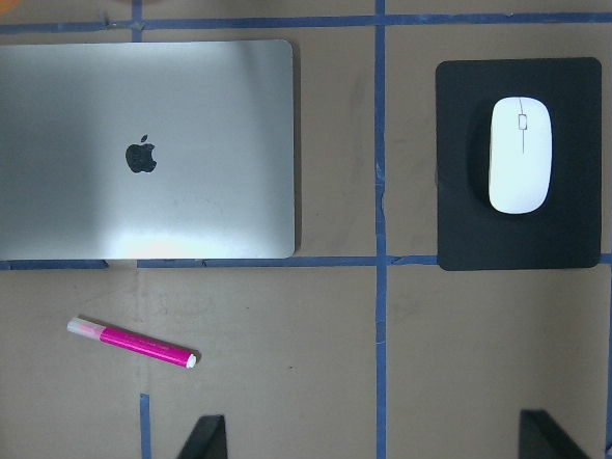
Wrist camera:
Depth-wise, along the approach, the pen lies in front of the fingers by 32.5 centimetres.
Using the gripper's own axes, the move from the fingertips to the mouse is 16.4 centimetres right, 11.0 centimetres up and 31.3 centimetres forward.
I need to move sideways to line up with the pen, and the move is 21.3 centimetres left.
